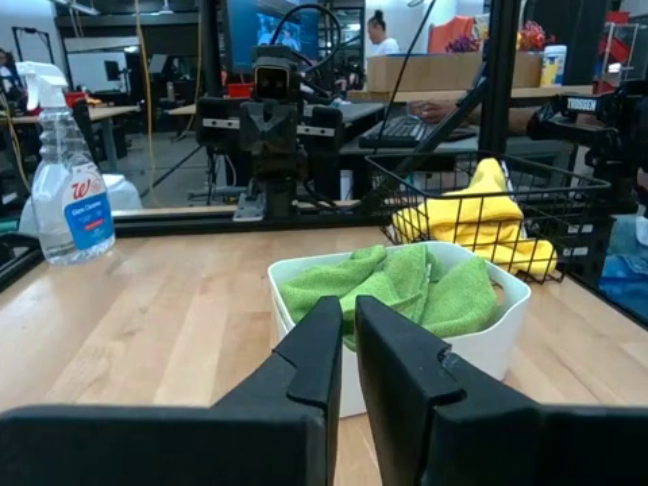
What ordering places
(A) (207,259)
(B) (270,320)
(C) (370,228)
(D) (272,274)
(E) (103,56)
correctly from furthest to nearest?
1. (E) (103,56)
2. (C) (370,228)
3. (A) (207,259)
4. (B) (270,320)
5. (D) (272,274)

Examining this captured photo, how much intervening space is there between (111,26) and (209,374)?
6.027m

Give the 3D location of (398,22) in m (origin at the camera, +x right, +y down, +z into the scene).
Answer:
(0.531, -1.575, 3.143)

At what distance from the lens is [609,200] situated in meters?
0.804

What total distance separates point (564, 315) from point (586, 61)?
2848 mm

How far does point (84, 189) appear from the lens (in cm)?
64.5

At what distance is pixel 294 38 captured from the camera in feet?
5.165

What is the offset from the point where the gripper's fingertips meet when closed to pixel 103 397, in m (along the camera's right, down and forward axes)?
(-0.194, 0.111, 0.252)

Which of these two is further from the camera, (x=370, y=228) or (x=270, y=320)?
(x=370, y=228)

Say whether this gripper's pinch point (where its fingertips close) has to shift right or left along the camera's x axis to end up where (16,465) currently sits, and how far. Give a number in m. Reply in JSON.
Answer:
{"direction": "left", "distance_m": 0.031}

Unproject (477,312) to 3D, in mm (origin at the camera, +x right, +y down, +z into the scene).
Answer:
(122, 56, 353)

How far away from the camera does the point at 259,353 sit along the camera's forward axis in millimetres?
421

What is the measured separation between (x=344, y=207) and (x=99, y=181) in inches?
16.36

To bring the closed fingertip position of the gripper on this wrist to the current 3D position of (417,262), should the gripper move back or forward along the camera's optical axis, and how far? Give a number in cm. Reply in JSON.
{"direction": "forward", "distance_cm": 29.1}

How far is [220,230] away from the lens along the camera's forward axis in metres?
0.765

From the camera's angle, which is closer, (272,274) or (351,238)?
(272,274)

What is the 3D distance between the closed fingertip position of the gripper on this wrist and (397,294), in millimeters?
267

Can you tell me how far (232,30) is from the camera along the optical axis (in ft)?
4.018

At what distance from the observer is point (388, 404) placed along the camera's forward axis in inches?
3.11

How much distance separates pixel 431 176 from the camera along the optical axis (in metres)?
0.838

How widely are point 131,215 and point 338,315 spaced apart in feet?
2.725

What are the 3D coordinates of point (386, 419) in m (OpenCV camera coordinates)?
(0.011, 0.032, 0.081)

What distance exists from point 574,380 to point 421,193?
262 millimetres

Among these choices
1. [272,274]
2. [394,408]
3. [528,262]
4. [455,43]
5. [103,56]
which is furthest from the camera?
[103,56]

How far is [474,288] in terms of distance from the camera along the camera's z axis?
371 millimetres

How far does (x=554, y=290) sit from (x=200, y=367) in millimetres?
418

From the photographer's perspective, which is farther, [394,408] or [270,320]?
[270,320]
